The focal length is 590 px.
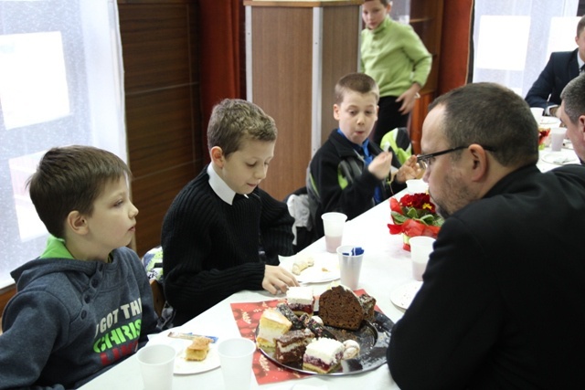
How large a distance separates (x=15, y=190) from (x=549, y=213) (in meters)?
2.67

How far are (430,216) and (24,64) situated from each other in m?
2.16

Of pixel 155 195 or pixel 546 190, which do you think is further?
pixel 155 195

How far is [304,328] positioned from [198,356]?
0.89 feet

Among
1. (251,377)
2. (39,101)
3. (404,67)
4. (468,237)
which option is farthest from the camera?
(404,67)

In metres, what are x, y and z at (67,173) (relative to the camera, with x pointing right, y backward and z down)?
(-0.60, -1.56, -0.06)

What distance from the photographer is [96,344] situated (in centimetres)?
153

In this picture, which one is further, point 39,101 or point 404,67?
point 404,67

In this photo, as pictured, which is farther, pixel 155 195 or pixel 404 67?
pixel 404 67

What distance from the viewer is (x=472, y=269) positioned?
1109mm

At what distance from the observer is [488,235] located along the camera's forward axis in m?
1.11

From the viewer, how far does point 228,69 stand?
3.94m

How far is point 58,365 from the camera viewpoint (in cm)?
147

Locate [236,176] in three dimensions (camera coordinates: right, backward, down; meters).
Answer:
(-0.19, -1.96, -0.06)

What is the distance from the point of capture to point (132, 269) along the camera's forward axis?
1724mm

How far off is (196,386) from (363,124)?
179 cm

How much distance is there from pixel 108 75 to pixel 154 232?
1134 millimetres

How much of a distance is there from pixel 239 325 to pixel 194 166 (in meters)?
2.78

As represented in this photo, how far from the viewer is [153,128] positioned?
375cm

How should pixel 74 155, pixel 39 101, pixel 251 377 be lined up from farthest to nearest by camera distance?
pixel 39 101 → pixel 74 155 → pixel 251 377

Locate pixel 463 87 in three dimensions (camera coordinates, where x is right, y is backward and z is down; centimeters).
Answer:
(41, -142, -26)

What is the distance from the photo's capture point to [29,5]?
2918mm

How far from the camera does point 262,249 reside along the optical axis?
2.32 meters
